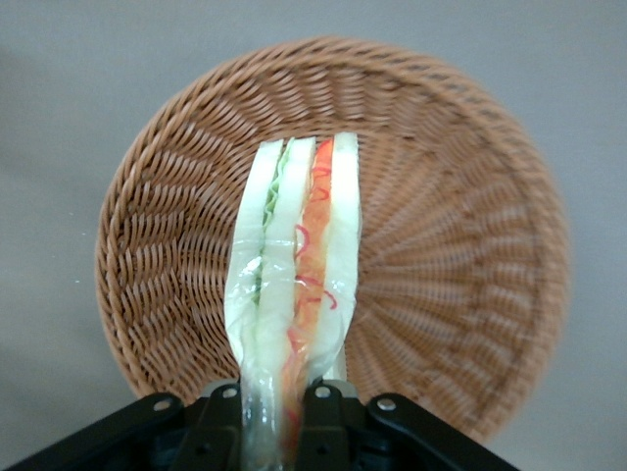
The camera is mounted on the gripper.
Q: Which has the larger distance to the camera, the sandwich at pixel [294, 285] or the surface at [511, 190]?
A: surface at [511, 190]
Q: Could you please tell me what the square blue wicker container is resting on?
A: The wicker container is actually round and brown, and it is resting on a plain grey surface.
Q: If I'm looking through this camera, how far away is the surface at [23, 361] in inches?
A: 12.1
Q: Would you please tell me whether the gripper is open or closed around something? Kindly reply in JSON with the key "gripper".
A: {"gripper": "closed"}
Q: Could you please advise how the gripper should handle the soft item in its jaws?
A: Please hold it with a light, steady grip so that the soft item isn't squashed.
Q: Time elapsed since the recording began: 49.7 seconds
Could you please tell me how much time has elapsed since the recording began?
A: 49.7 seconds
Q: Of the surface at [345, 75] and the surface at [592, 81], which has the smaller depth?
A: surface at [345, 75]
